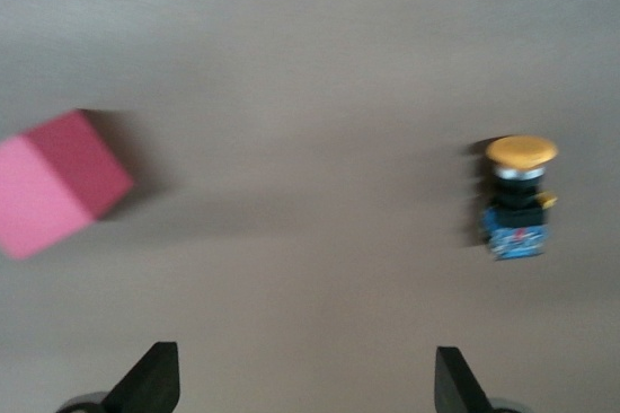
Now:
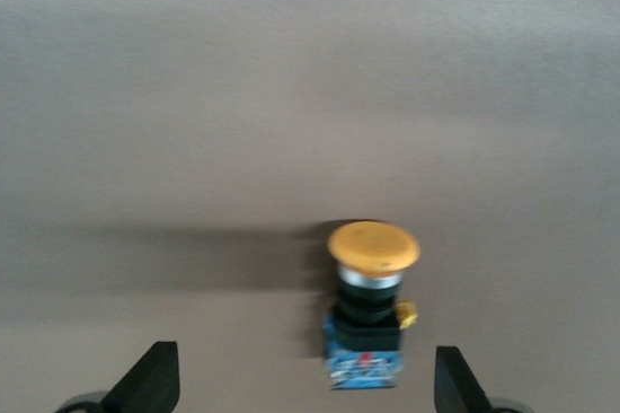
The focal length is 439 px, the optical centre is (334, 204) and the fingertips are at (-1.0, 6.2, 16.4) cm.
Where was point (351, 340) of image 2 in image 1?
[508, 220]
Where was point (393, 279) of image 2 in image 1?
[539, 170]
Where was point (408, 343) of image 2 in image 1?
[551, 219]
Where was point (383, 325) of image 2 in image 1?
[532, 207]
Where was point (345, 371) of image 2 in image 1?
[505, 245]
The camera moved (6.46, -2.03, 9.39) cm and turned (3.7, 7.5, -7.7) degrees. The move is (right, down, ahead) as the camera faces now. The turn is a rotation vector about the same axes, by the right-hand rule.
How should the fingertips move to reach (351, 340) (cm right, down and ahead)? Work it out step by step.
In image 1: (508, 220)
Lens distortion: small
Without the rotation = (508, 220) rotated by (-3.7, -7.5, 7.7) degrees = (440, 266)
Shift in x = 440 − 351 = 89 px
Pixels from centre = 440 − 334 = 106 px
Depth = (focal length × move right − pixels from centre × move ahead) ÷ shift = (439 × 6.46 − 106 × 9.39) ÷ 89 = (2835.94 − 995.34) ÷ 89 = 1840.6 ÷ 89 = 20.7 cm
Right of the camera = (x − centre x) × depth ÷ focal length = (351 − 334) × 20.7 ÷ 439 = 0.8 cm
Down from the camera = (y − centre y) × depth ÷ focal length = (340 − 204) × 20.7 ÷ 439 = 6.4 cm
Offset = (right, down, depth) − fingertips = (0.8, 6.4, 20.7) − (-1.0, 6.2, 16.4) = (1.8, 0.2, 4.3) cm
Would closing now pinch that exact spot? no
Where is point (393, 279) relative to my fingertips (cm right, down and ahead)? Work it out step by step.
In image 1: (539, 170)
Lens distortion: small
Without the rotation = (539, 170) rotated by (-3.7, -7.5, 7.7) degrees = (473, 222)
Shift in x = 473 − 393 = 80 px
Pixels from centre = 473 − 334 = 139 px
Depth = (focal length × move right − pixels from centre × move ahead) ÷ shift = (439 × 6.46 − 139 × 9.39) ÷ 80 = (2835.94 − 1305.21) ÷ 80 = 1530.73 ÷ 80 = 19.1 cm
Right of the camera = (x − centre x) × depth ÷ focal length = (393 − 334) × 19.1 ÷ 439 = 2.6 cm
Down from the camera = (y − centre y) × depth ÷ focal length = (279 − 204) × 19.1 ÷ 439 = 3.3 cm
Offset = (right, down, depth) − fingertips = (2.6, 3.3, 19.1) − (-1.0, 6.2, 16.4) = (3.6, -2.9, 2.7) cm
Would closing now pinch that exact spot? no
